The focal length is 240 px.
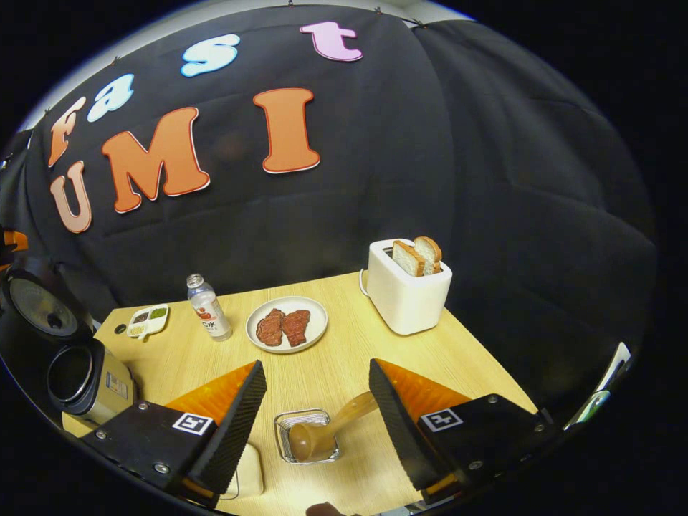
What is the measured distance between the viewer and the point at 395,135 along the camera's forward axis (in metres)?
0.601

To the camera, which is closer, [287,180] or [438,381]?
[438,381]

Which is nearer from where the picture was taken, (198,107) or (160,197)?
(198,107)

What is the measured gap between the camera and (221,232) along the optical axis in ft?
1.960

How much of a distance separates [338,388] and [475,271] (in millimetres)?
607

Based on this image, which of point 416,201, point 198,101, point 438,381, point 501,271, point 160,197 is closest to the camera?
point 438,381

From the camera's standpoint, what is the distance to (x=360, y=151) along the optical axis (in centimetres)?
60.1

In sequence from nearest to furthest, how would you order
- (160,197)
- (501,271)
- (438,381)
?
(438,381)
(160,197)
(501,271)

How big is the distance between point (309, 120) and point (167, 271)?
68.7 cm

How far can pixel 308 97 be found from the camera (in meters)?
0.486

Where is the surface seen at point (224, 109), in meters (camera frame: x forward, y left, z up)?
(0.435, 0.300, 0.464)

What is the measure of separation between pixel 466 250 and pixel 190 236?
88.8 centimetres

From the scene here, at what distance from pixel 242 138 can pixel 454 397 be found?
68.1 cm

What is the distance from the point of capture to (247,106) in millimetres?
453

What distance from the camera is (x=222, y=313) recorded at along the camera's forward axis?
46.4cm

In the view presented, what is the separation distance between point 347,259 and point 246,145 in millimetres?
500

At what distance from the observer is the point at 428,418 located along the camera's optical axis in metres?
0.065

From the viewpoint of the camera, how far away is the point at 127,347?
388 mm

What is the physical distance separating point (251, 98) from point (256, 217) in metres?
0.402

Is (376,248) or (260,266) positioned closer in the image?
(376,248)

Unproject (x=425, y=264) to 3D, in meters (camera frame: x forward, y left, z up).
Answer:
(0.443, -0.164, -0.015)

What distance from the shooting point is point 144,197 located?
0.469 metres

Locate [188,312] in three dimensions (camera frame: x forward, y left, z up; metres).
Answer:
(0.568, 0.466, -0.191)
